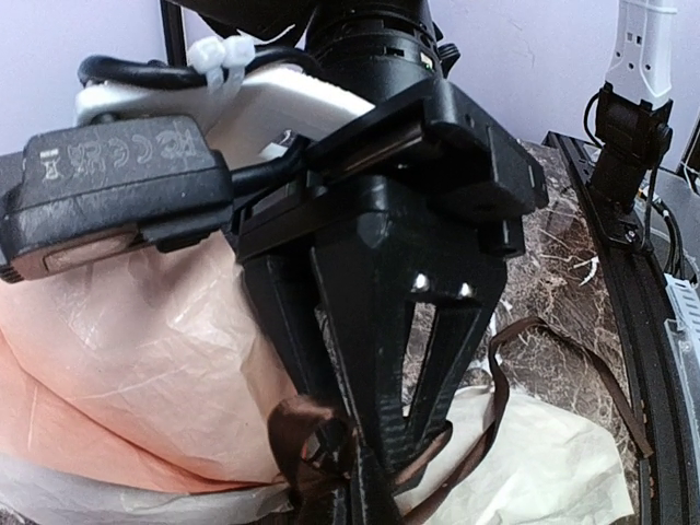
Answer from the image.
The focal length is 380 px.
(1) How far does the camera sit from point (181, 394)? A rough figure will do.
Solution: 11 cm
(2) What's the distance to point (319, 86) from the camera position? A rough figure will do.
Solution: 8 cm
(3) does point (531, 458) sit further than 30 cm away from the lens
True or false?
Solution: false
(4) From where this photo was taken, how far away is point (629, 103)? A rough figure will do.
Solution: 28 cm
